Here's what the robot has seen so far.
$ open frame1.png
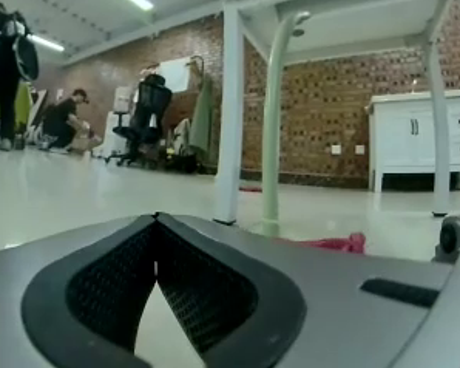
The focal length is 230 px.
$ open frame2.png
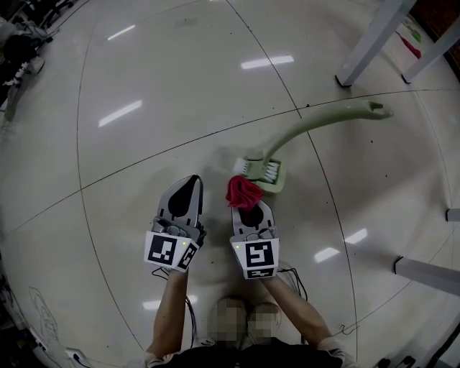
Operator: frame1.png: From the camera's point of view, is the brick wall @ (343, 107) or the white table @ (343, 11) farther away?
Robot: The brick wall.
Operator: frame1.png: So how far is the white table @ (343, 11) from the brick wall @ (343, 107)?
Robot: About 2.2 meters.
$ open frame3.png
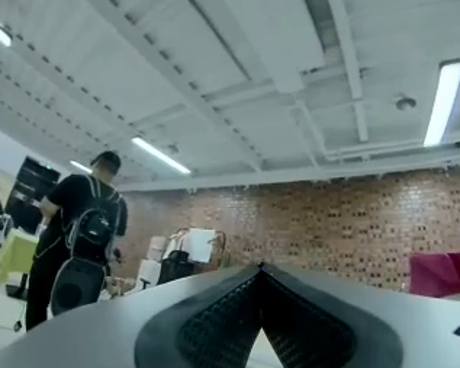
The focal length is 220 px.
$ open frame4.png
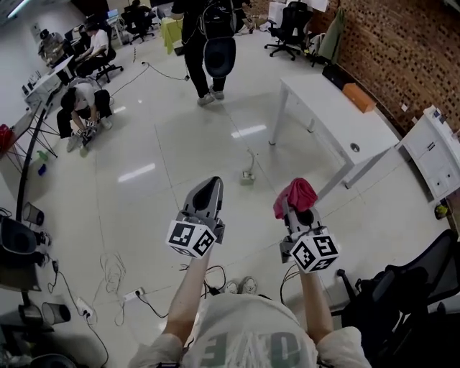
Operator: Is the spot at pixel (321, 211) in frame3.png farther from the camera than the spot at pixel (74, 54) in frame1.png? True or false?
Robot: False.
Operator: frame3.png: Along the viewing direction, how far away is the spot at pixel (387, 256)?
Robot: About 2.3 meters.
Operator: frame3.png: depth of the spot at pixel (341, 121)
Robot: About 2.5 meters.
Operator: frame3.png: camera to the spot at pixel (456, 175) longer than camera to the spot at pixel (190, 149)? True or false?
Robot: False.
